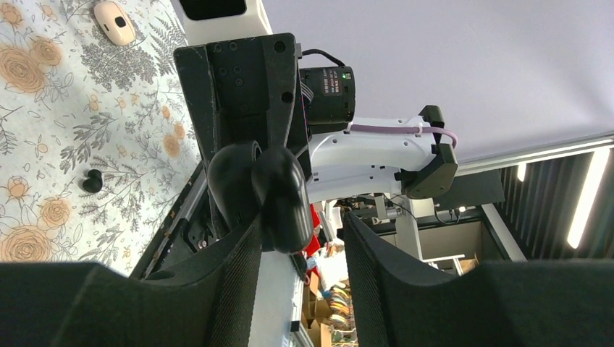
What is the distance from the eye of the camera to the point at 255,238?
113 mm

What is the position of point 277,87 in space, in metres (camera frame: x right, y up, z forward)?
(-0.019, 0.056, 0.195)

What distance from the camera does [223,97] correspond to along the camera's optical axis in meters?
0.213

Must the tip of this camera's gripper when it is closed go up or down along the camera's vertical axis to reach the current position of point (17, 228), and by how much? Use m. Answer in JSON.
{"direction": "down", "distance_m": 0.026}

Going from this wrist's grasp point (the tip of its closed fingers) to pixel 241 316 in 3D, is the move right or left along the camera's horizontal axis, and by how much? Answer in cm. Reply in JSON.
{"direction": "left", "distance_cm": 1.7}

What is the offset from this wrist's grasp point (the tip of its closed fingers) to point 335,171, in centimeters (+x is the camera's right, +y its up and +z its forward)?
(4.5, 2.7, 34.1)

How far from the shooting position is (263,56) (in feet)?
0.675

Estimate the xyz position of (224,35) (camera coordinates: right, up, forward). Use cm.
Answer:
(-5.9, 9.9, 21.7)

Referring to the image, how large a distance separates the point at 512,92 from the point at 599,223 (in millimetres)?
3002

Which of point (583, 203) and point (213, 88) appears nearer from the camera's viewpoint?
point (213, 88)

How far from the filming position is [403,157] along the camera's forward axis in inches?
15.65

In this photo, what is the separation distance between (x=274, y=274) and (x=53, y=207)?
0.575 meters

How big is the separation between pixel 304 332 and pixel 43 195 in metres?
0.753

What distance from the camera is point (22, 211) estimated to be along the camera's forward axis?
0.902ft

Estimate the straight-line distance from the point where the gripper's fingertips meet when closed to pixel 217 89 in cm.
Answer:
11.5

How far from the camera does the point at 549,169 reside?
132.74 inches

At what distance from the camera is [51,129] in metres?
0.316

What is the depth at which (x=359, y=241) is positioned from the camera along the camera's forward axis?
10.3 centimetres

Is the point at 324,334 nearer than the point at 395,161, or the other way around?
the point at 395,161

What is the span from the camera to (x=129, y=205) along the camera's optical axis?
39.6 centimetres

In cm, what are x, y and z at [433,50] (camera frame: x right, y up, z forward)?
(27.6, 28.1, 68.5)

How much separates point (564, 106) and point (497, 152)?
0.584ft

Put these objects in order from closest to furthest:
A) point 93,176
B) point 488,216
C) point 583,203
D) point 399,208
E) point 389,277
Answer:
point 389,277 → point 93,176 → point 399,208 → point 583,203 → point 488,216

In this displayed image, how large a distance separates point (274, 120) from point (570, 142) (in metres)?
0.940

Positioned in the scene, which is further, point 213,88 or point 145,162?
point 145,162

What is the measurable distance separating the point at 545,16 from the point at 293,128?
0.700 metres

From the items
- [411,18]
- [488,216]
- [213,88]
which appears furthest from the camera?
[488,216]
